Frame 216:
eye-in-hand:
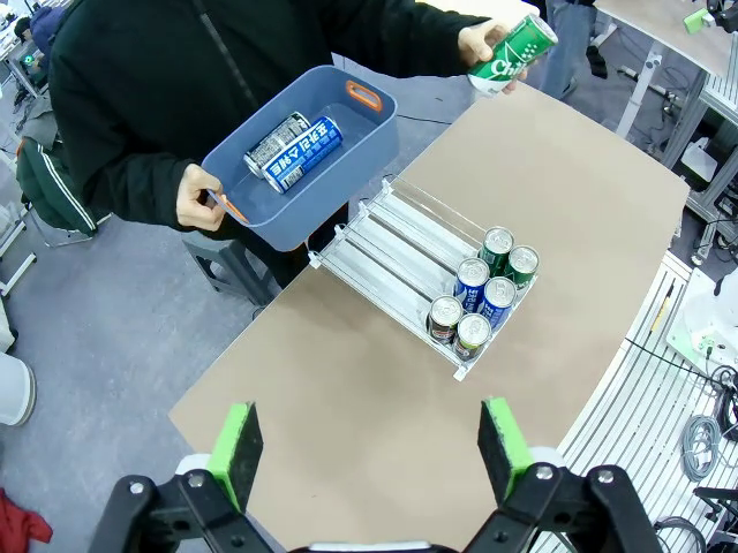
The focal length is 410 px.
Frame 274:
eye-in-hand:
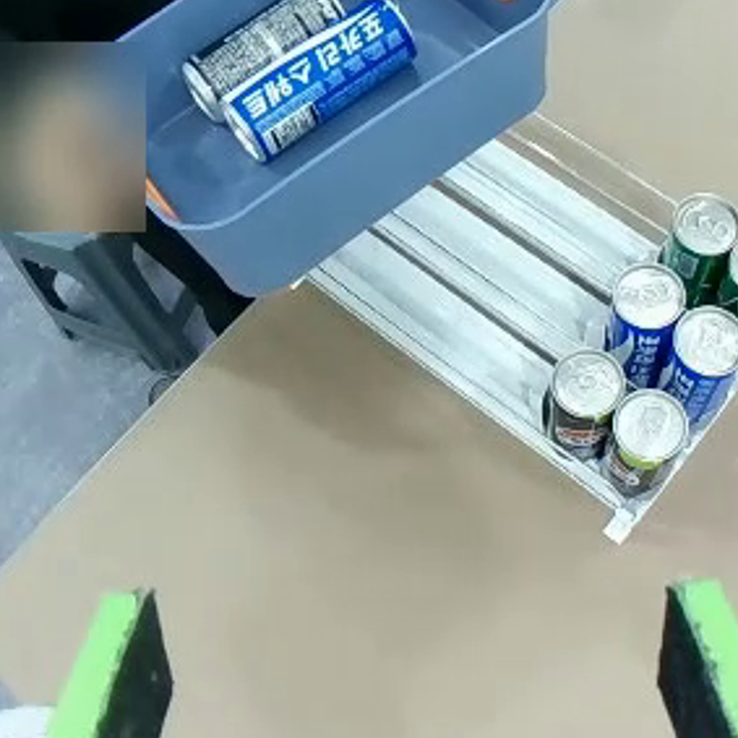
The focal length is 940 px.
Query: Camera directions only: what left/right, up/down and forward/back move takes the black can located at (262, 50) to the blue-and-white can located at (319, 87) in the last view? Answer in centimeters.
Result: right 4.1, down 3.0 and back 1.4
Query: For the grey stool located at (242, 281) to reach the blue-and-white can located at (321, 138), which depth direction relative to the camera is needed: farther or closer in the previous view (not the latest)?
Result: closer
